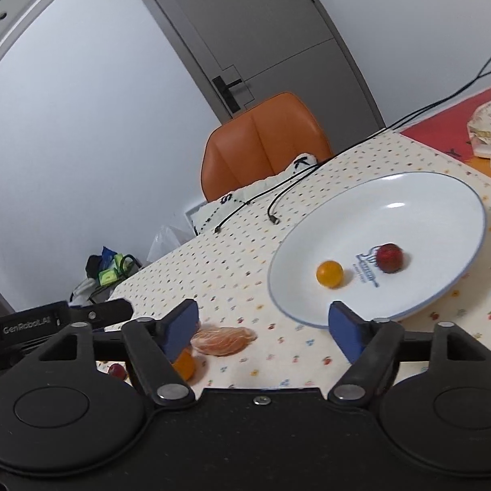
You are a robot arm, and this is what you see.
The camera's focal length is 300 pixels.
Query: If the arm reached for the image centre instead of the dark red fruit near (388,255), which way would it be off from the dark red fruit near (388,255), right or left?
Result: left
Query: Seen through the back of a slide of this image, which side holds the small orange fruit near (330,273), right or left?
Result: left
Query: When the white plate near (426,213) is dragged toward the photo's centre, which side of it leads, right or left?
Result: left
